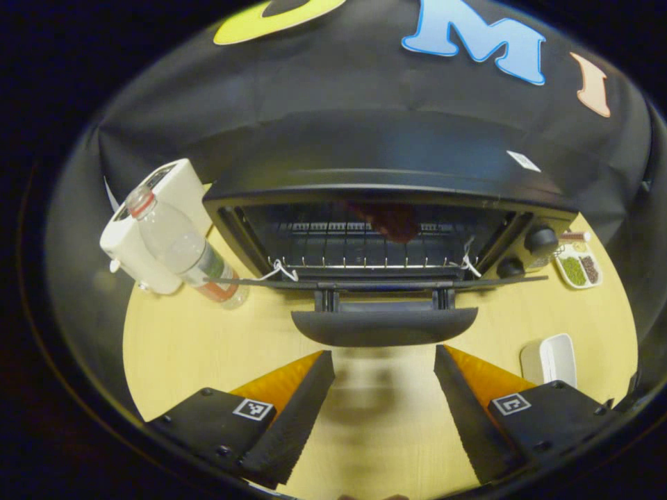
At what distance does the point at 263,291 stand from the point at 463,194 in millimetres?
257

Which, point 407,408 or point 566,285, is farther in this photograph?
point 566,285

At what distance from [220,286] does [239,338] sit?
0.077 metres

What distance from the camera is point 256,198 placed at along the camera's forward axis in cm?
13.2

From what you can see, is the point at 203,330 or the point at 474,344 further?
the point at 203,330

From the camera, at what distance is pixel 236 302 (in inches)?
10.37

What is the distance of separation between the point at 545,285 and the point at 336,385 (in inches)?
13.02

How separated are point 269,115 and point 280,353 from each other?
0.502 metres

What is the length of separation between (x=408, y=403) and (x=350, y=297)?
0.152m

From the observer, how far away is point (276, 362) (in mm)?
216

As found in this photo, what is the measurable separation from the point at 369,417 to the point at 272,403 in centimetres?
15.8

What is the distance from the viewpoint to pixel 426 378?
184mm

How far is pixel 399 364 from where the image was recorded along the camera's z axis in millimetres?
199

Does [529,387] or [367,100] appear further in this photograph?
[367,100]

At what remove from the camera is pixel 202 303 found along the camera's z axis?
280 millimetres

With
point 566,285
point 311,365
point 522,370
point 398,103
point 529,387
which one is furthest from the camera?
point 398,103

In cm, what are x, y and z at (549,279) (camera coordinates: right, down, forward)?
(32.8, 5.1, 21.7)

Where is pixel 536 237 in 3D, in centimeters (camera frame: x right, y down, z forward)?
(15.7, -1.3, 12.0)

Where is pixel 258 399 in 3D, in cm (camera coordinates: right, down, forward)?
(-4.1, 7.9, 7.9)

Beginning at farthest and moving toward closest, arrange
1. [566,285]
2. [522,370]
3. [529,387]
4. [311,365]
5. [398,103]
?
[398,103], [566,285], [522,370], [311,365], [529,387]

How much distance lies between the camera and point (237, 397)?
7.3cm

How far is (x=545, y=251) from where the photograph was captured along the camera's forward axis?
0.118 meters

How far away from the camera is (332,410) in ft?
0.577
